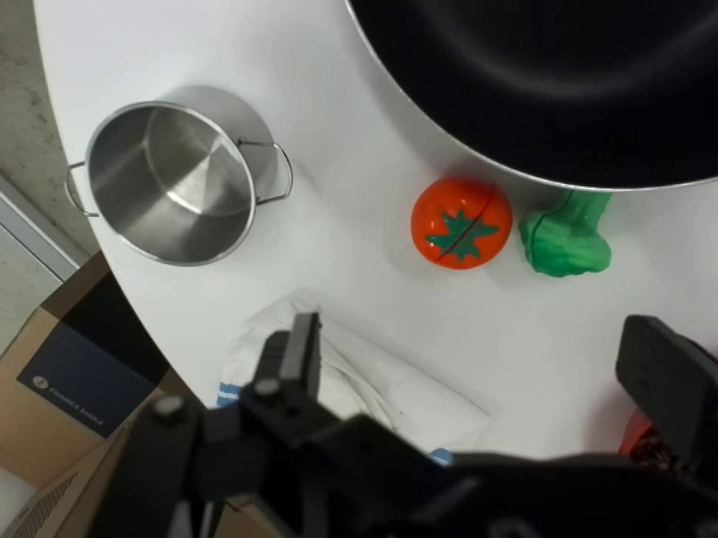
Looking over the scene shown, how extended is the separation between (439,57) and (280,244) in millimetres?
166

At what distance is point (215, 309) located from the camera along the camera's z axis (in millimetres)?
423

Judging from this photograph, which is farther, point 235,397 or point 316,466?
point 235,397

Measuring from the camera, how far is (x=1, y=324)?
1.419 metres

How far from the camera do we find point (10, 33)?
108.3 centimetres

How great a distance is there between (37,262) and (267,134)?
1.191 metres

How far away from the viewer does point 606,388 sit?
1.334 feet

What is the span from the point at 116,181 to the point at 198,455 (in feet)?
0.902

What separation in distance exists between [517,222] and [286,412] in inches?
10.93

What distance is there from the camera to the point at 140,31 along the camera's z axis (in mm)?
332

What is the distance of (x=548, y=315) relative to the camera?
0.385 m

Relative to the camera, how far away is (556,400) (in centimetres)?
41.8

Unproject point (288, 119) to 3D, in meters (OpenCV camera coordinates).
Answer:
(-0.044, -0.094, 0.345)

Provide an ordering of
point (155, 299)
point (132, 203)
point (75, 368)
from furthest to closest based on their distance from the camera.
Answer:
1. point (75, 368)
2. point (155, 299)
3. point (132, 203)

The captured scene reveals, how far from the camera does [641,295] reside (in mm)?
367

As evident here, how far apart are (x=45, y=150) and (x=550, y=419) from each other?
3.897 ft

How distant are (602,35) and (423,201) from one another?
0.426 ft

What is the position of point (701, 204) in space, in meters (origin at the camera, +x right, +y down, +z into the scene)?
(0.209, -0.039, 0.333)

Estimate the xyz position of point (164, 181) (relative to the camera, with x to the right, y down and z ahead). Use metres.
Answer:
(-0.131, -0.059, 0.371)

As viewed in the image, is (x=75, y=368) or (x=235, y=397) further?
(x=75, y=368)

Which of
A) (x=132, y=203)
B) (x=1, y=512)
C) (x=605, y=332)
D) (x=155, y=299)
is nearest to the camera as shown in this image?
(x=132, y=203)

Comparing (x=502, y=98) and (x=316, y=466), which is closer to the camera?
(x=316, y=466)

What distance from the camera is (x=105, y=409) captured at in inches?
30.36
